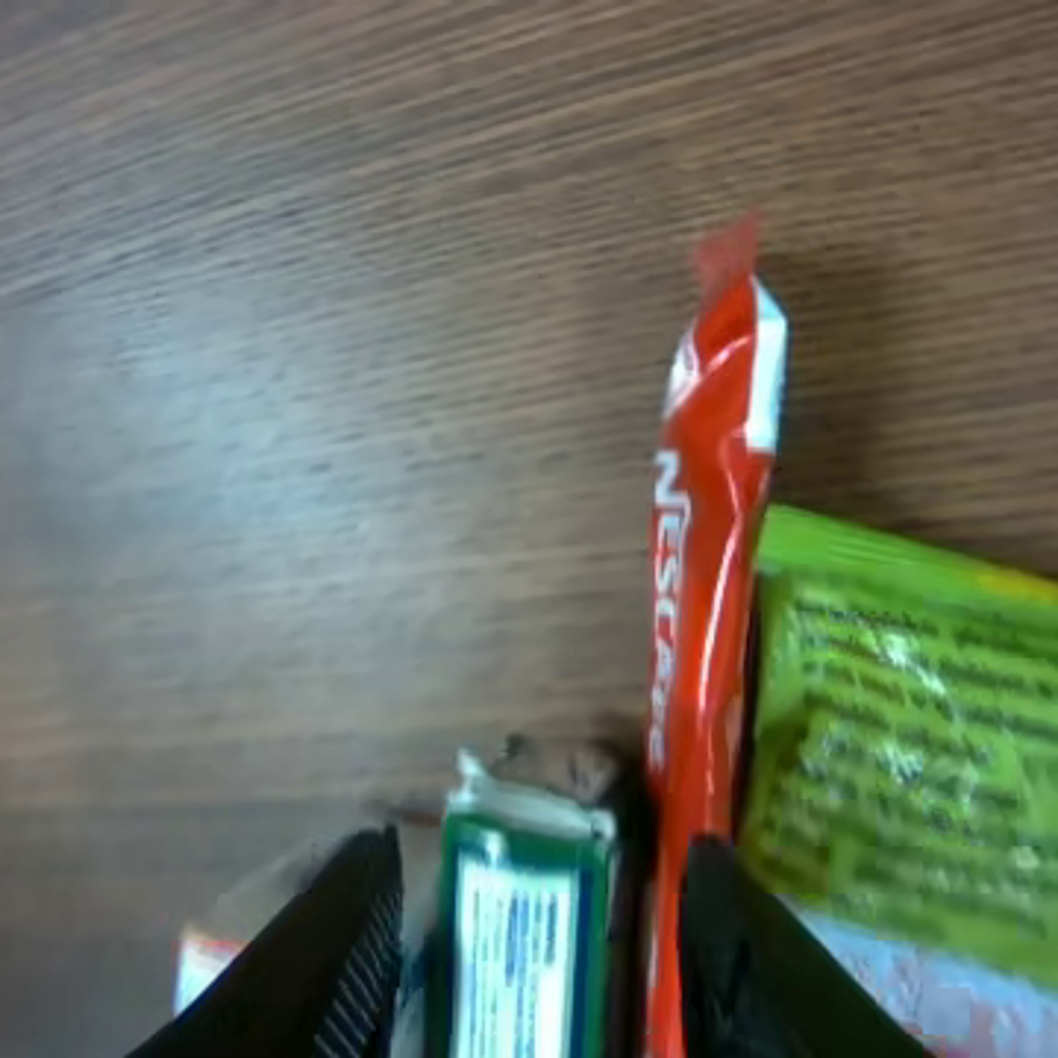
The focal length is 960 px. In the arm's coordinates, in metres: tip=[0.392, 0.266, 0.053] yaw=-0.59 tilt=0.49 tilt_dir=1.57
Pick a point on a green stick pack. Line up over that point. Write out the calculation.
Green stick pack: at (524, 880)
Where the gripper would land: (625, 760)
Offset right in the image: about -0.011 m
Offset up in the image: about -0.013 m
Image right, in the arm's axes = (cos(yaw), sin(yaw)) = (cos(-0.59), sin(-0.59)) = (0.831, -0.556)
Image up, in the arm's axes = (-sin(yaw), cos(yaw)) = (0.556, 0.831)
Move = offset right * image right + offset up * image up = -0.011 * (0.831, -0.556) + (-0.013) * (0.556, 0.831) = (-0.016, -0.005) m
Target = tip + move = (0.392, 0.266) + (-0.016, -0.005) = (0.376, 0.261) m
Length of the move = sqrt((-0.016)^2 + (-0.005)^2) = 0.017 m
Already lined up (within 0.02 m)? 0.017 < 0.02, so yes
